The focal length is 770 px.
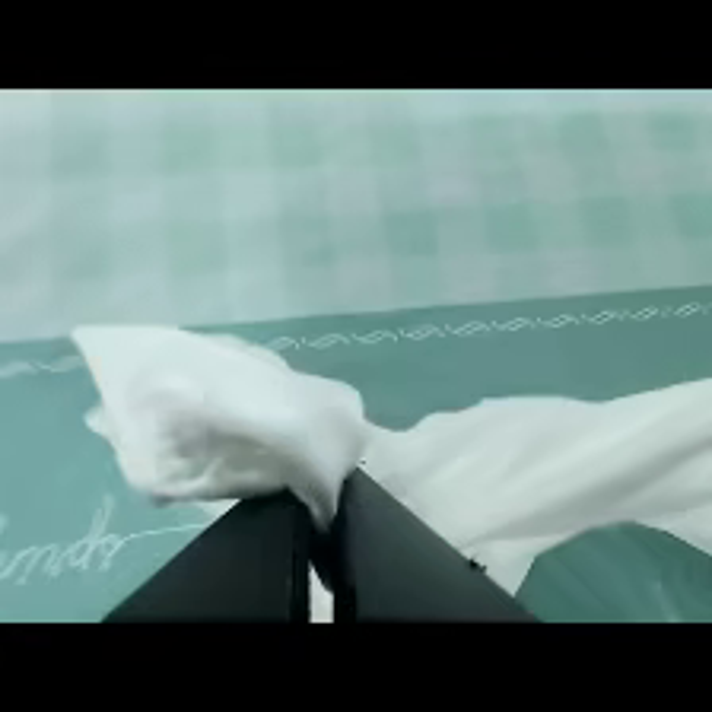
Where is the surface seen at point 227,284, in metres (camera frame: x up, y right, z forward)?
(0.056, -0.070, 0.512)

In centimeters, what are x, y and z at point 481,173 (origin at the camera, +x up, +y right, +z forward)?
(14.4, 11.1, 56.4)

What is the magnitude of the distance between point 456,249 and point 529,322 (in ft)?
0.240

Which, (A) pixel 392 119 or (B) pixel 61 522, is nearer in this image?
(B) pixel 61 522

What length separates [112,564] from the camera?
45.6 cm

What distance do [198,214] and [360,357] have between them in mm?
148

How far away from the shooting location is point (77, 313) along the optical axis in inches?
19.40

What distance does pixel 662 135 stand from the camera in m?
0.595

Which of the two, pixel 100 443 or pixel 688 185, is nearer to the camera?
pixel 100 443

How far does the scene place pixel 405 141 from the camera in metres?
0.562

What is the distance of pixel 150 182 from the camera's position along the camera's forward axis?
52.4cm

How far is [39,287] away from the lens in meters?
0.494

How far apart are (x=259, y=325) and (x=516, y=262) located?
0.192m

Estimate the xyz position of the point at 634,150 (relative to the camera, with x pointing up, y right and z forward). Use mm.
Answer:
(168, 233, 588)

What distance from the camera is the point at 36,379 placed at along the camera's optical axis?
481 mm

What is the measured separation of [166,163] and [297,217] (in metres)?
0.098

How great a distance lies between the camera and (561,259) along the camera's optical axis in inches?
21.87

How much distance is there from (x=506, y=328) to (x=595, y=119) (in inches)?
7.59

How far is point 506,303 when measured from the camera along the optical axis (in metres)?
0.539

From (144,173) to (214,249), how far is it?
74mm

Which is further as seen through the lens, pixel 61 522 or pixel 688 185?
pixel 688 185
